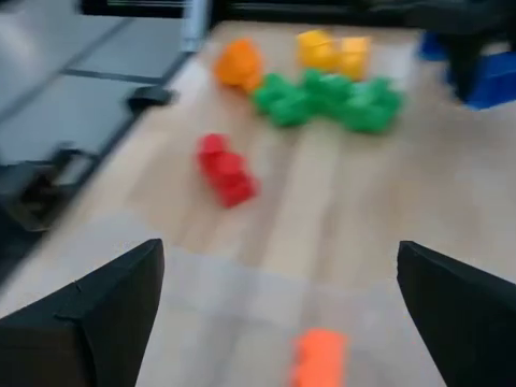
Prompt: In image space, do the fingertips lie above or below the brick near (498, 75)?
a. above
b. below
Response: b. below

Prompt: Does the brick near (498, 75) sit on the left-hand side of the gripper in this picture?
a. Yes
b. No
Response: b. No

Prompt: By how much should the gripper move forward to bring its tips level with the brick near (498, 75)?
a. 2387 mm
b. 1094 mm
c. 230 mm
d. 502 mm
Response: c. 230 mm

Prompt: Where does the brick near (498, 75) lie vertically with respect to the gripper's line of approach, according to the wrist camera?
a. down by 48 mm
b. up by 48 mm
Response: b. up by 48 mm

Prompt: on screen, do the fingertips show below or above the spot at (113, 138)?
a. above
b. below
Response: b. below

